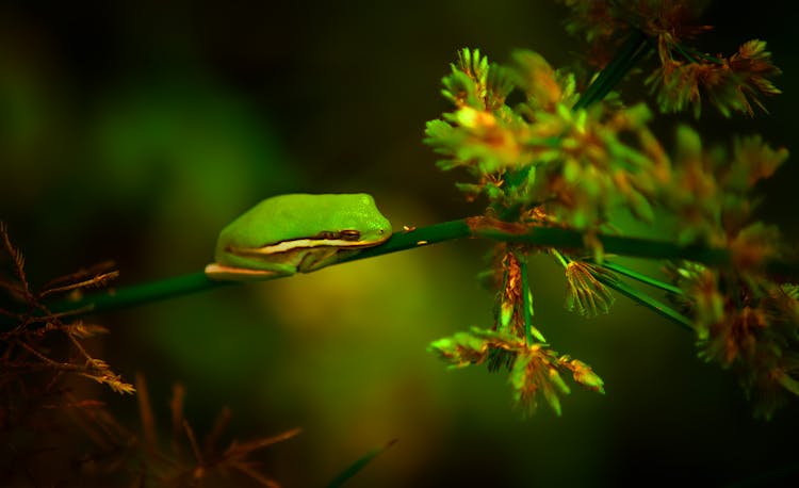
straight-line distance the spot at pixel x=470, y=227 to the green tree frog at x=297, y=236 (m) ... 0.051
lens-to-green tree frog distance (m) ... 0.175
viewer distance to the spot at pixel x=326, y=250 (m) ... 0.174
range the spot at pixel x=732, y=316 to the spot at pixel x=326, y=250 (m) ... 0.085
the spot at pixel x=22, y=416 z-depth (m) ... 0.161
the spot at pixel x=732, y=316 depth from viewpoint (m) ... 0.131
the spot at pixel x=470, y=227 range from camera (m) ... 0.138
